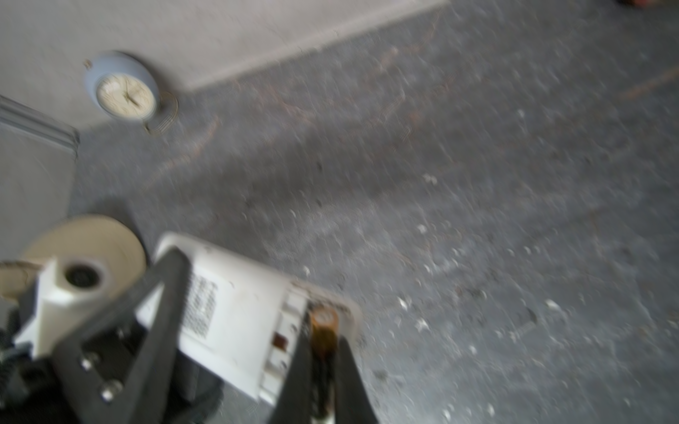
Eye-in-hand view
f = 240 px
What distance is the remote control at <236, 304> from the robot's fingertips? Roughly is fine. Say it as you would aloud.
Five centimetres
